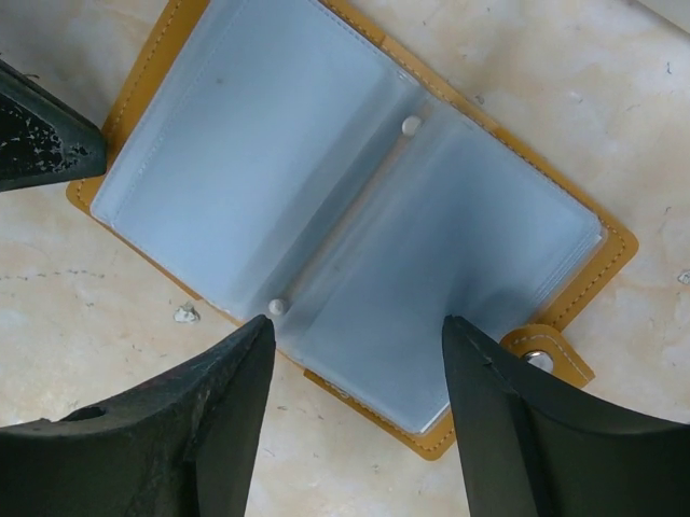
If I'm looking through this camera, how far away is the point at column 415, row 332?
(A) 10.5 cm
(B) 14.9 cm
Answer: B
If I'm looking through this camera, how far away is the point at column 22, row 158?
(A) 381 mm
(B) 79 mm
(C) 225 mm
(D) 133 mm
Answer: D
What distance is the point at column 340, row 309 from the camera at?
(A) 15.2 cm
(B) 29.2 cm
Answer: A
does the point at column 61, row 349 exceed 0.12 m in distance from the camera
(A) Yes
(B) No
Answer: A
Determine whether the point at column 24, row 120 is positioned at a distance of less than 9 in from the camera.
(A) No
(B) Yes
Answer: B
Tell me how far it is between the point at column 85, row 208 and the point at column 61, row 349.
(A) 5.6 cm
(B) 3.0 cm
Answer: A
